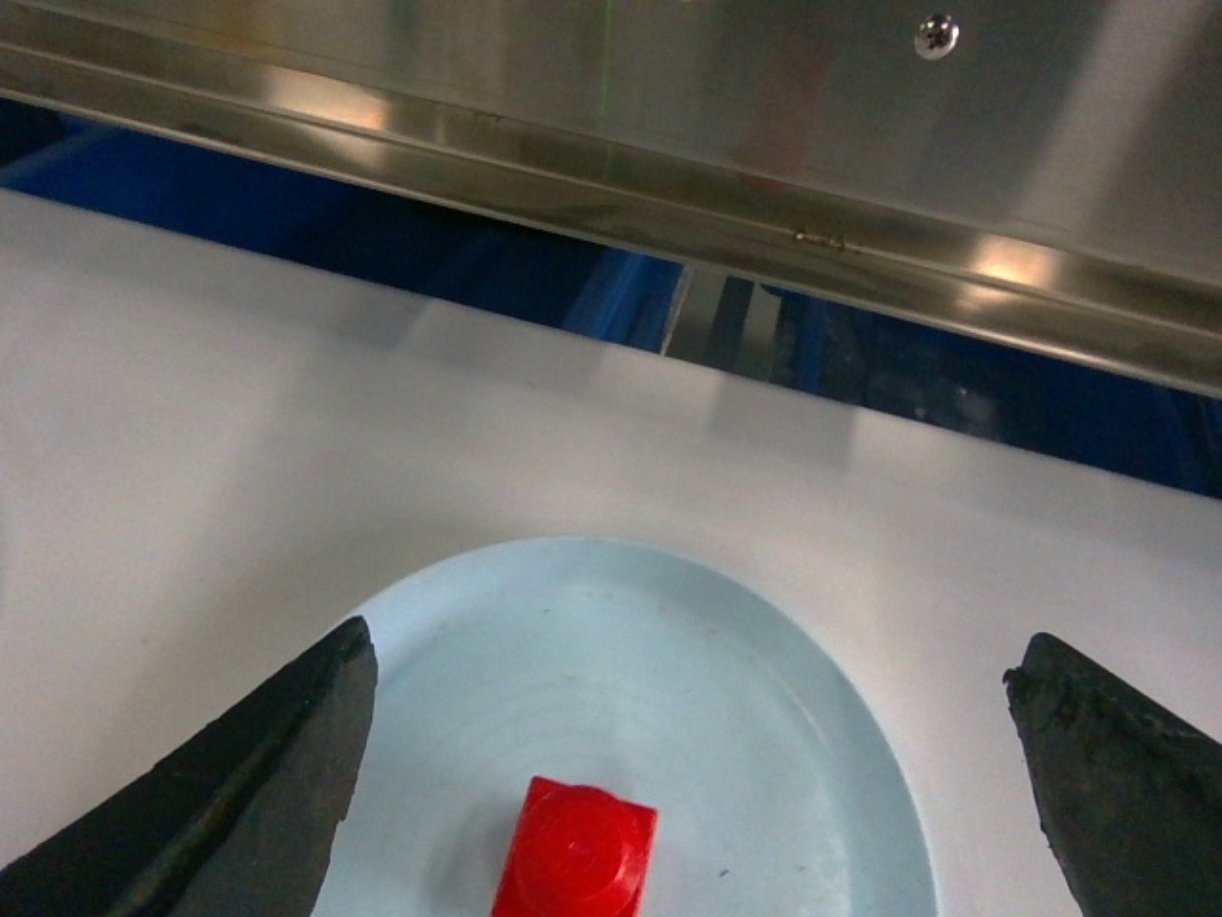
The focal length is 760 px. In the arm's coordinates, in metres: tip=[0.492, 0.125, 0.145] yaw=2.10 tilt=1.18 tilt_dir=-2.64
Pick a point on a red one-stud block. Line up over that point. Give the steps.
Red one-stud block: at (577, 854)
Going straight down, the gripper lands at: (638, 793)
Error right in the picture ≈ -0.012 m
Error up in the picture ≈ -0.013 m
Picture right, in the arm's axes = (cos(yaw), sin(yaw)) = (cos(2.10), sin(2.10)) = (-0.505, 0.863)
Picture up, in the arm's axes = (-sin(yaw), cos(yaw)) = (-0.863, -0.505)
Move = error right * picture right + error up * picture up = -0.012 * (-0.505, 0.863) + (-0.013) * (-0.863, -0.505) = (0.017, -0.004) m
Goal = tip + move = (0.492, 0.125) + (0.017, -0.004) = (0.509, 0.121) m
Distance to move = sqrt(0.017^2 + (-0.004)^2) = 0.017 m
Already lined up (within 0.02 m)? 0.017 < 0.02, so yes
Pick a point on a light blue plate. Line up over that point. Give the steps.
Light blue plate: at (764, 705)
Going straight down, the gripper lands at: (638, 793)
Error right in the picture ≈ 0.043 m
Error up in the picture ≈ 0.041 m
Picture right, in the arm's axes = (cos(yaw), sin(yaw)) = (cos(2.10), sin(2.10)) = (-0.505, 0.863)
Picture up, in the arm's axes = (-sin(yaw), cos(yaw)) = (-0.863, -0.505)
Move = error right * picture right + error up * picture up = 0.043 * (-0.505, 0.863) + 0.041 * (-0.863, -0.505) = (-0.057, 0.016) m
Goal = tip + move = (0.492, 0.125) + (-0.057, 0.016) = (0.435, 0.141) m
Distance to move = sqrt((-0.057)^2 + 0.016^2) = 0.059 m
Already lined up (within 0.02 m)? 0.059 >= 0.02, so no
